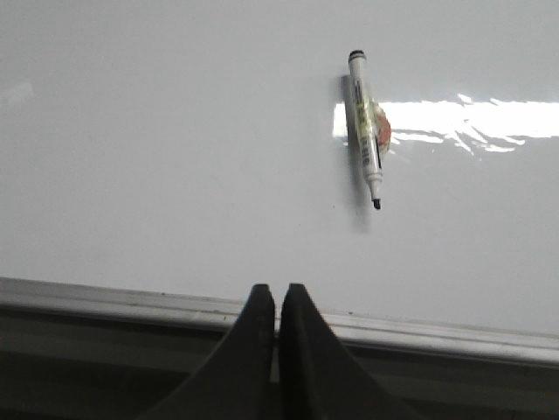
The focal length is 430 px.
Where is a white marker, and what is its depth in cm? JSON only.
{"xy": [365, 122], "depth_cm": 34.1}
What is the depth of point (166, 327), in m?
0.31
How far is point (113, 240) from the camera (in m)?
0.33
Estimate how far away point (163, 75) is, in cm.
38.3
